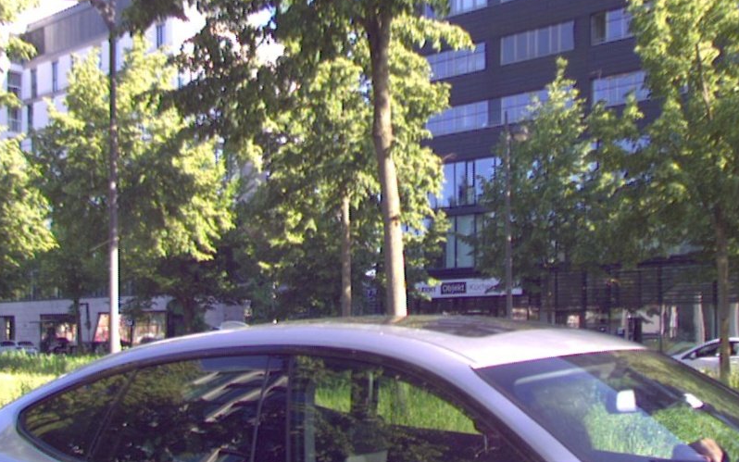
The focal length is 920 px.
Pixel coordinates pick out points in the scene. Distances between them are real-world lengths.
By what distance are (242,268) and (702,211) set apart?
24840mm

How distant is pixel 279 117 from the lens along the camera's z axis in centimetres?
1108

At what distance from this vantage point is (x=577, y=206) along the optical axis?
32253mm

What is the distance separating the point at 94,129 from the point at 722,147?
22.0 meters

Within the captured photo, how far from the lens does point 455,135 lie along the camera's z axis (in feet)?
175

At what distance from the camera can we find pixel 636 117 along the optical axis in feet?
62.8

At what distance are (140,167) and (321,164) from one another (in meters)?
8.28

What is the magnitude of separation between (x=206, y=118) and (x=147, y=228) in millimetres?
18931

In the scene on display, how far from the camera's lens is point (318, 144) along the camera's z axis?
84.4 ft

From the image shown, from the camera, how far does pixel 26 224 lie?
3789cm

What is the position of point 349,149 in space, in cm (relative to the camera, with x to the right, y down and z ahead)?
(-56, -206, 2479)

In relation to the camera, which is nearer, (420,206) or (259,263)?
(420,206)

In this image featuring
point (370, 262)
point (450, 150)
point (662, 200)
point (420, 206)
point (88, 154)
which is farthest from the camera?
point (450, 150)

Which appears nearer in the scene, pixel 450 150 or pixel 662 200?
pixel 662 200

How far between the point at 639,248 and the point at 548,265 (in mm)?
14326

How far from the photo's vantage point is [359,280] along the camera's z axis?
1508 inches

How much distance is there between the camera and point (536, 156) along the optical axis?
34006mm

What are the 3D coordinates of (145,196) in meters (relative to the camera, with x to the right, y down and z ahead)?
(-7.33, -1.08, 30.02)

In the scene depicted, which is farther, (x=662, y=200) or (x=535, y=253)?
(x=535, y=253)

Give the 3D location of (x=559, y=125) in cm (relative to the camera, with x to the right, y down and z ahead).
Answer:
(691, -370, 3473)

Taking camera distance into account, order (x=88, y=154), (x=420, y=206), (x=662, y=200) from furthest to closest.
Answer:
(x=88, y=154) → (x=420, y=206) → (x=662, y=200)

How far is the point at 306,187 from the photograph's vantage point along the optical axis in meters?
25.8

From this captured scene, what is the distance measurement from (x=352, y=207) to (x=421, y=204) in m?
2.09
